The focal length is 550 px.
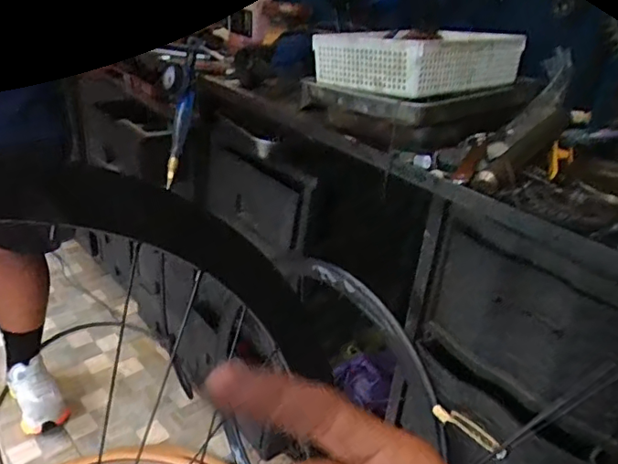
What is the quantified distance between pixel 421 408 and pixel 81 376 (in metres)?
1.090

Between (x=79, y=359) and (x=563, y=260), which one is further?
(x=79, y=359)

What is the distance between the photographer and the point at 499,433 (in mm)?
801

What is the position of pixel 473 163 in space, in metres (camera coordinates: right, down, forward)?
(0.244, -0.103, 0.817)

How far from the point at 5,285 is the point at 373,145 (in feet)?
3.178

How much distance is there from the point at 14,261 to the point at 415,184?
0.991 m

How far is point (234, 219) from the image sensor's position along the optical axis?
1245mm

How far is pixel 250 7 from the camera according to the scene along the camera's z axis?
1.482 meters

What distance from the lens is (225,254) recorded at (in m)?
1.313

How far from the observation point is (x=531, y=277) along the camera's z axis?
0.746 metres

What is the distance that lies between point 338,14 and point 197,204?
0.570 meters

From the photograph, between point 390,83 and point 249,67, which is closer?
point 390,83

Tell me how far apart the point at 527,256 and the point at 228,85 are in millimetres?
770

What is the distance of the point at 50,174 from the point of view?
1120 mm

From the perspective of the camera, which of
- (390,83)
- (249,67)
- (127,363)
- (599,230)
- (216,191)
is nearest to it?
(599,230)

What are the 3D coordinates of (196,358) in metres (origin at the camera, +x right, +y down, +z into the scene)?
(-0.295, 0.330, 1.435)

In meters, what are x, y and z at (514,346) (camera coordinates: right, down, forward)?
(0.290, 0.162, 0.777)

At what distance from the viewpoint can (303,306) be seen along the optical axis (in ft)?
3.908

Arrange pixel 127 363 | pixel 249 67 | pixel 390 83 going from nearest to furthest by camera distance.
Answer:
pixel 390 83 → pixel 249 67 → pixel 127 363

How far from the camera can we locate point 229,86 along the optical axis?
1225mm

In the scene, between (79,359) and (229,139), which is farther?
(79,359)

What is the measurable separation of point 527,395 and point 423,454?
631mm

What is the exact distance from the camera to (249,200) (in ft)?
3.945
